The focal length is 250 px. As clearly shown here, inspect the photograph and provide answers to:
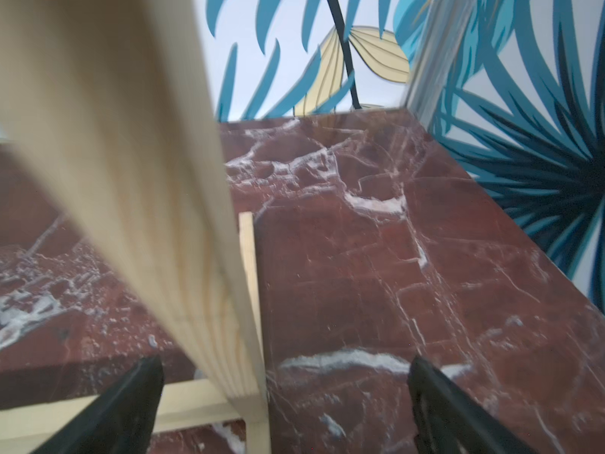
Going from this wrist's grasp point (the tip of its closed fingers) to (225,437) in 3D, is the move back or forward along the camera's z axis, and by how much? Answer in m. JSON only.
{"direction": "forward", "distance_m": 0.054}

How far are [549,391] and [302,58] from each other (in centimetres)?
42.1

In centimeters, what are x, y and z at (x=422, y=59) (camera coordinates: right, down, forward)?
(18.3, -24.2, 40.9)

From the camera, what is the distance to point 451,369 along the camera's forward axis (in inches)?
7.31

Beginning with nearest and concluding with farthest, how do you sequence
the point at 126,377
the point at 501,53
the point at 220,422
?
the point at 126,377
the point at 220,422
the point at 501,53

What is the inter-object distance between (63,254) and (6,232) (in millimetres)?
76

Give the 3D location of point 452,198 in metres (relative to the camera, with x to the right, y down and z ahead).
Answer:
(0.163, -0.030, 0.296)

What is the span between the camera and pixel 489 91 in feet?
1.14

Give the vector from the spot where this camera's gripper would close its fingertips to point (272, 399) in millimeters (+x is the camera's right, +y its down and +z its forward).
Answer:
(-12, 54, 68)

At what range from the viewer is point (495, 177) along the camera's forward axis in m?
0.36

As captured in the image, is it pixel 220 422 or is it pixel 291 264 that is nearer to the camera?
pixel 220 422

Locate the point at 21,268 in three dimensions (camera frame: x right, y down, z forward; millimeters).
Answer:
(-252, 35, 207)

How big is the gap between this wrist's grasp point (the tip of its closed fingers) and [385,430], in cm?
10.8

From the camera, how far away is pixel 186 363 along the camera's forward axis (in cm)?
17.3

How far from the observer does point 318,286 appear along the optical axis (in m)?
0.22

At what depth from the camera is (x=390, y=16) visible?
1.213 feet

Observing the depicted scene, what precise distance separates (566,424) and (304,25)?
1.455 ft

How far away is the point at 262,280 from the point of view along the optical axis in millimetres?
217

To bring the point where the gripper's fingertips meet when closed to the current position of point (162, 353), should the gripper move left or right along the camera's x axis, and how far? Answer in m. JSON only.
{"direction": "left", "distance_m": 0.093}

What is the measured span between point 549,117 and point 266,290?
33.5cm

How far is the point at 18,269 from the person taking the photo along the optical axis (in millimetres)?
206

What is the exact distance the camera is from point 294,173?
31.1 cm

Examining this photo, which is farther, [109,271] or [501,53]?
[501,53]

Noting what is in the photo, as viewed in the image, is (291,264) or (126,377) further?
(291,264)

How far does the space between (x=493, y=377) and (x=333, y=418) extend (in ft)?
0.37

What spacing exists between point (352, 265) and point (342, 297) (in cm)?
3.2

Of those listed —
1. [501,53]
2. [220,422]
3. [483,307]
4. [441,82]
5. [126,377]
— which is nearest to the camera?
[126,377]
